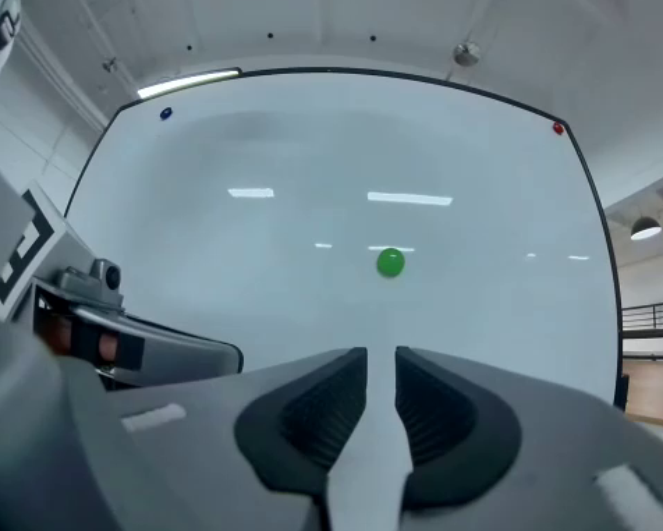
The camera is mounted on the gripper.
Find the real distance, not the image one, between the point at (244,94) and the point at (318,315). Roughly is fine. approximately 392mm
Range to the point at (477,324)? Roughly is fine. approximately 196mm
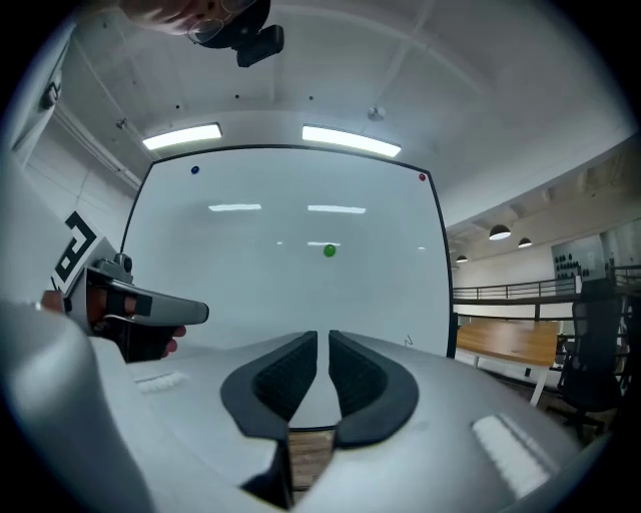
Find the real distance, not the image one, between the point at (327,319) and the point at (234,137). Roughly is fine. approximately 2654mm
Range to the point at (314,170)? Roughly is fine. approximately 426mm
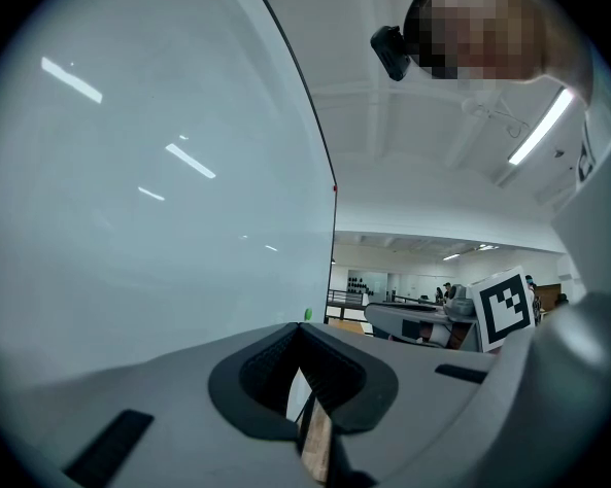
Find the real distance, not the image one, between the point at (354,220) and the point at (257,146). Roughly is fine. approximately 2497mm
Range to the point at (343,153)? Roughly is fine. approximately 2416mm
